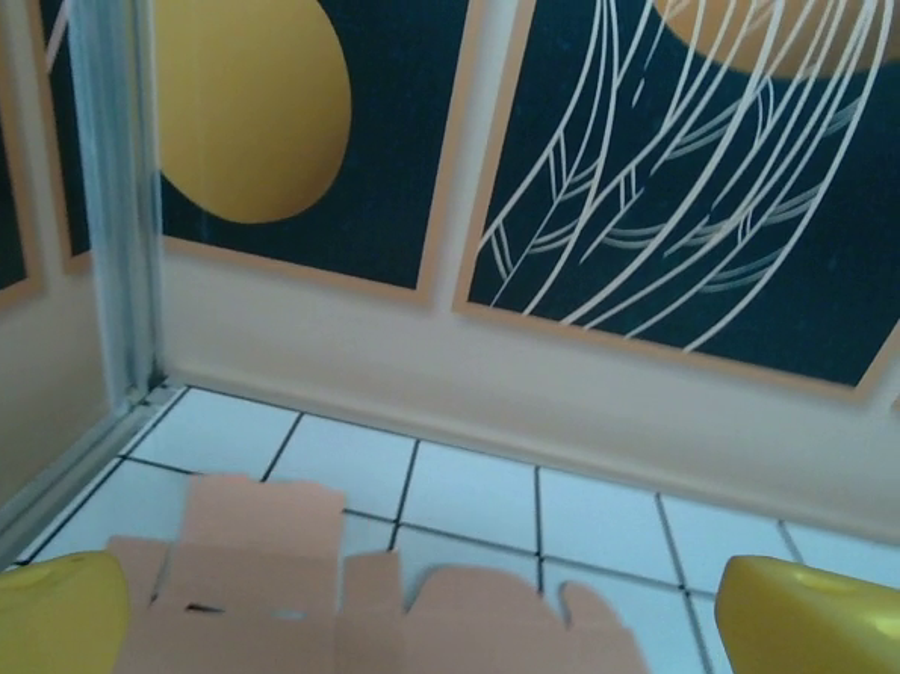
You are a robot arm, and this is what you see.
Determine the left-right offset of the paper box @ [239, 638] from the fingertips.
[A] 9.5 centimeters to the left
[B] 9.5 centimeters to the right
A
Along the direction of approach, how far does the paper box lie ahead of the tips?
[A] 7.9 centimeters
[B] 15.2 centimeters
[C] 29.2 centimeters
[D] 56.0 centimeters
B
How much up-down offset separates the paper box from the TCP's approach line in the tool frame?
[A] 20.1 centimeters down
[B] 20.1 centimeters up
A
